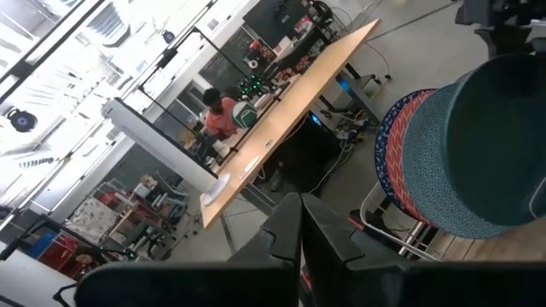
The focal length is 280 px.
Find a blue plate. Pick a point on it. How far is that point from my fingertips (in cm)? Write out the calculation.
Where the fingertips would meet: at (301, 204), depth ≈ 11.0 cm
Blue plate: at (438, 205), depth ≈ 36.3 cm
Ahead = object depth − fingertip depth = 36.3 − 11.0 = 25.3 cm
Right of the fingertips ≈ 20.6 cm
Down from the fingertips ≈ 4.6 cm
Straight-line distance = √(ahead² + right² + down²) = √(25.3² + 20.6² + 4.6²) = 32.9 cm
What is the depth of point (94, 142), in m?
4.075
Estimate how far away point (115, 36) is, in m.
3.436
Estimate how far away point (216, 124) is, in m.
3.040
